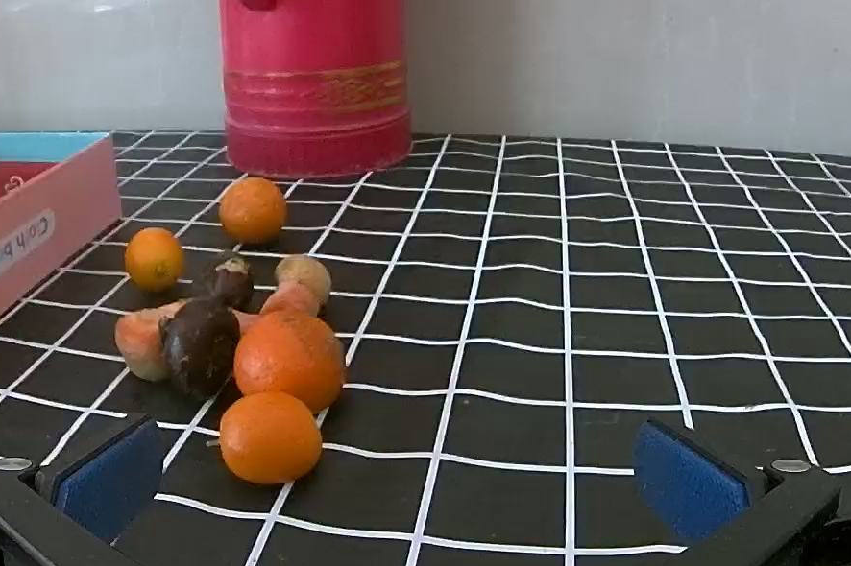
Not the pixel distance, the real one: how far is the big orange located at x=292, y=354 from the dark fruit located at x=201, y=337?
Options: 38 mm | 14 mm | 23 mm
38 mm
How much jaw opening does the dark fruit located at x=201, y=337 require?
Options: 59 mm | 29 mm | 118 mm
29 mm
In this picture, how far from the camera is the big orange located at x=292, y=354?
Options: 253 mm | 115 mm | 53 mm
253 mm
